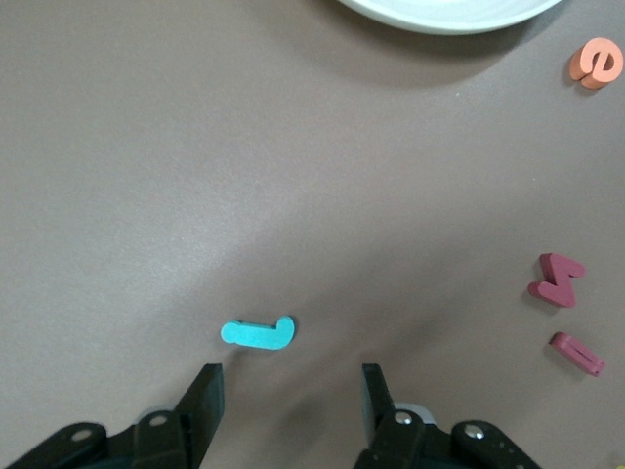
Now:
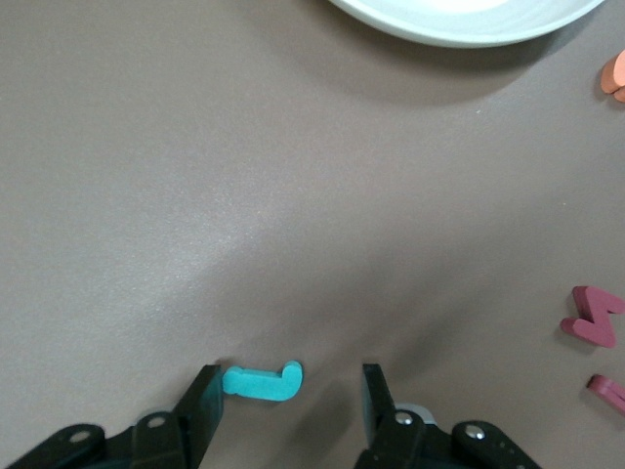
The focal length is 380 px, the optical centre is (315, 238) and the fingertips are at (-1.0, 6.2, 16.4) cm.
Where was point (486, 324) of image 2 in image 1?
[468, 299]
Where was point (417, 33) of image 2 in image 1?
[402, 21]
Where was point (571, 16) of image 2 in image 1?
[543, 5]
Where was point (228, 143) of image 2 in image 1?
[229, 118]
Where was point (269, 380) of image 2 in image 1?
[264, 331]
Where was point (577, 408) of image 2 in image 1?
[542, 364]
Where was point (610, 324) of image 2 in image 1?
[572, 287]
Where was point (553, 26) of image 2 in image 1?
[526, 15]
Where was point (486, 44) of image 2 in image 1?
[466, 32]
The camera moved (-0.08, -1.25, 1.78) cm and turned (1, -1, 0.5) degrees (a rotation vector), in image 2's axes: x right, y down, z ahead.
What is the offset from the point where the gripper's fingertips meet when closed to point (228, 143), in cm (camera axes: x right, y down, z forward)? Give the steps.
Match in image 1: (229, 118)
Lens distortion: small
Without the rotation = (229, 118) rotated by (-1, 1, -0.5) degrees = (235, 126)
Shift in y = 126 − 143 = -17 px
Pixels from centre = 126 − 238 = -112 px
Depth = (focal length × move down − pixels from centre × move ahead) ÷ shift = (380 × (-1.25) − (-112) × 1.78) ÷ (-17) = (-475 − (-199.36)) ÷ (-17) = -275.64 ÷ (-17) = 16.2 cm
Right of the camera = (x − centre x) × depth ÷ focal length = (228 − 315) × 16.2 ÷ 380 = -3.7 cm
Down from the camera = (y − centre y) × depth ÷ focal length = (143 − 238) × 16.2 ÷ 380 = -4.0 cm
Offset = (right, down, depth) − fingertips = (-3.7, -4.0, 16.2) − (-1.0, 6.2, 16.4) = (-2.7, -10.2, -0.2) cm
Is that point where the fingertips would close? no
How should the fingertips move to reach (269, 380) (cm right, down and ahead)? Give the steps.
Match in image 1: (264, 331)
Lens distortion: small
Without the rotation = (264, 331) rotated by (-1, 1, -0.5) degrees = (271, 338)
Shift in y = 338 − 380 = -42 px
Pixels from centre = 338 − 238 = 100 px
Depth = (focal length × move down − pixels from centre × move ahead) ÷ shift = (380 × (-1.25) − 100 × 1.78) ÷ (-42) = (-475 − 178) ÷ (-42) = -653 ÷ (-42) = 15.5 cm
Right of the camera = (x − centre x) × depth ÷ focal length = (269 − 315) × 15.5 ÷ 380 = -1.9 cm
Down from the camera = (y − centre y) × depth ÷ focal length = (380 − 238) × 15.5 ÷ 380 = 5.8 cm
Offset = (right, down, depth) − fingertips = (-1.9, 5.8, 15.5) − (-1.0, 6.2, 16.4) = (-0.9, -0.4, -0.9) cm
Is that point where the fingertips would close? yes
